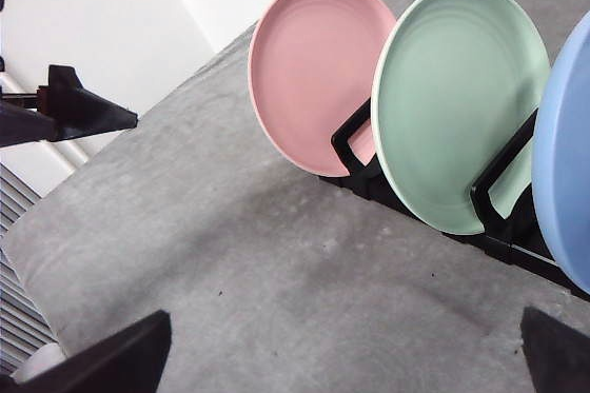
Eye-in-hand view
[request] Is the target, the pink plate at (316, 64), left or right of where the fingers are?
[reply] Left.
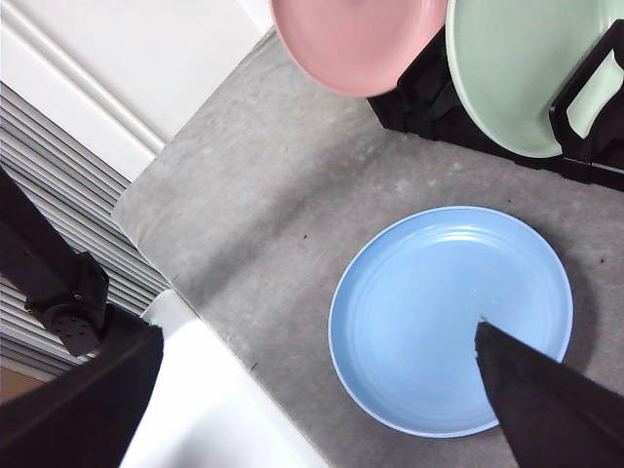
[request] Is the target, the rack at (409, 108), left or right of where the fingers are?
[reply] Right.
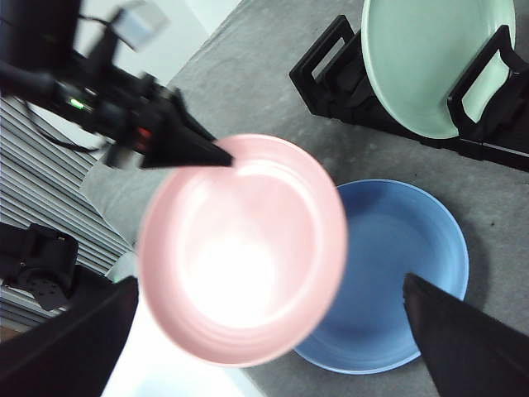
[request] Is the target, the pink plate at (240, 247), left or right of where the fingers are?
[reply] Left.
